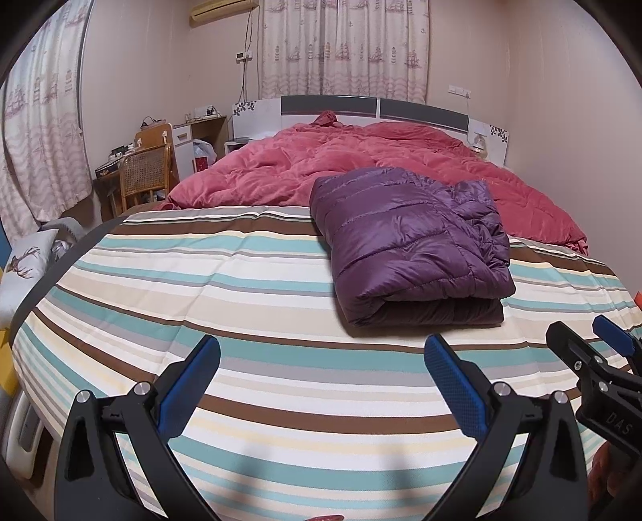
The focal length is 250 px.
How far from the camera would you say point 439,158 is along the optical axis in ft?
3.404

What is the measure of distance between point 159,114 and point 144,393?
2685 millimetres

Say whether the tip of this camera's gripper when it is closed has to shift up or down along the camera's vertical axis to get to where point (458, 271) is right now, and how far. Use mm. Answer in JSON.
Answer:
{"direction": "up", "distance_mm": 33}

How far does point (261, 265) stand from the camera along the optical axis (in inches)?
16.19

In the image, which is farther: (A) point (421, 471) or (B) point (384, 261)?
(B) point (384, 261)

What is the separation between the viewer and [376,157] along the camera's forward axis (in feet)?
3.457

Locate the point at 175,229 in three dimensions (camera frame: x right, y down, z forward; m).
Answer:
(-0.359, -0.100, 0.531)

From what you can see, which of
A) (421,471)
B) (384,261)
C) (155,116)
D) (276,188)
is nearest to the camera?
(421,471)

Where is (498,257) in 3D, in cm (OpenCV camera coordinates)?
(23.0, -1.6, 26.2)

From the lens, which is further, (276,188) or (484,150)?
(484,150)

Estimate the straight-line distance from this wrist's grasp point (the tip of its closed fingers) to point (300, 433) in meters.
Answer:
0.118

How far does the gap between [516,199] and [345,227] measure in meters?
1.029

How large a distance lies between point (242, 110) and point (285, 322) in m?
2.533

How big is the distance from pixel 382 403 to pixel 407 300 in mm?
107

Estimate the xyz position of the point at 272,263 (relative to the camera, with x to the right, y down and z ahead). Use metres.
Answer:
(-0.083, -0.009, 0.416)

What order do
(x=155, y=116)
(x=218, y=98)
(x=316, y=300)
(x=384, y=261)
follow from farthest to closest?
(x=218, y=98)
(x=155, y=116)
(x=316, y=300)
(x=384, y=261)

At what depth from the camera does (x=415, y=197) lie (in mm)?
320

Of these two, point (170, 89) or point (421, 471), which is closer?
point (421, 471)

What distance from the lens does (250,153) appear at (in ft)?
3.067

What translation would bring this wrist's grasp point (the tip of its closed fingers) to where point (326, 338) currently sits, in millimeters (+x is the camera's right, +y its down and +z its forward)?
(7, 44, 143)

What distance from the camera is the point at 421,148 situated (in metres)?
1.449

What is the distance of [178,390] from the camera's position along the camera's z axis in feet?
0.215

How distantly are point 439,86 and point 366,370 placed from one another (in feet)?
8.806

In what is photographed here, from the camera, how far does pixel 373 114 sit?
1963mm

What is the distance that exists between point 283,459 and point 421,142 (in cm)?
203.2

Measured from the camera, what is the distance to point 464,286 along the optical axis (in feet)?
0.781

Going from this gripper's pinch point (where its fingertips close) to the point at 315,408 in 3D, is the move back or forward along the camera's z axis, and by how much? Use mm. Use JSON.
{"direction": "forward", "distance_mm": 69}
